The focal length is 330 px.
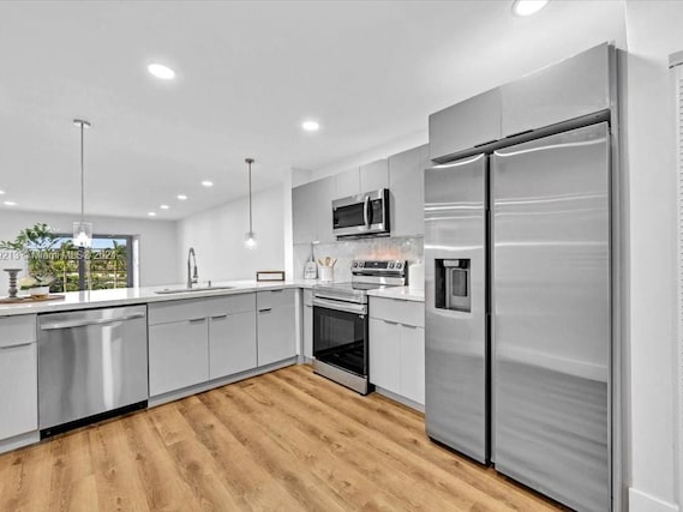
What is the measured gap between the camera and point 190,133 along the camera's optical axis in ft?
10.5

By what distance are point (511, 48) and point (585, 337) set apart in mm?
1661

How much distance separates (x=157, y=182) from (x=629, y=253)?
5692mm

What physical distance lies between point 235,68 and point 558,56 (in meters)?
2.01

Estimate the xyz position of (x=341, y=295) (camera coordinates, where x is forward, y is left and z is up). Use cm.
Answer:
(319, -1, -39)

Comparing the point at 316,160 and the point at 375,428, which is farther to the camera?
the point at 316,160

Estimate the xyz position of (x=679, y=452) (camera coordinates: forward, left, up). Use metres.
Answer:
(1.31, -1.39, -0.81)

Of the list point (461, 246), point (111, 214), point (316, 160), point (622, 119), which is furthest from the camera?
point (111, 214)

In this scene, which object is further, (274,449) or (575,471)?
(274,449)

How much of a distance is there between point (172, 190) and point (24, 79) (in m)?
3.57

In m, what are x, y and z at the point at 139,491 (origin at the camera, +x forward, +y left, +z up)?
(1.78, 1.08, -1.26)

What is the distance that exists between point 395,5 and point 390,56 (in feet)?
1.39

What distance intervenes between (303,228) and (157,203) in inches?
168

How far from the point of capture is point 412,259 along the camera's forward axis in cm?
336

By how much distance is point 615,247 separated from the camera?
4.70 ft

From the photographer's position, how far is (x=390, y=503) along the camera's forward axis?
165 centimetres

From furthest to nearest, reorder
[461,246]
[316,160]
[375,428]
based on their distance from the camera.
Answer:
[316,160] > [375,428] > [461,246]

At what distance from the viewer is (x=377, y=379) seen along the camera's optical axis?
2.89 m

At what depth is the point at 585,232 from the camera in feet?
4.84

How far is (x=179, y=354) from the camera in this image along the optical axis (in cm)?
296

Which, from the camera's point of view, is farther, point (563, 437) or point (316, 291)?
point (316, 291)

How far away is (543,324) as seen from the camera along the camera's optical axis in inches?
64.0

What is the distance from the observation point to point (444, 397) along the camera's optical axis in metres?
2.10
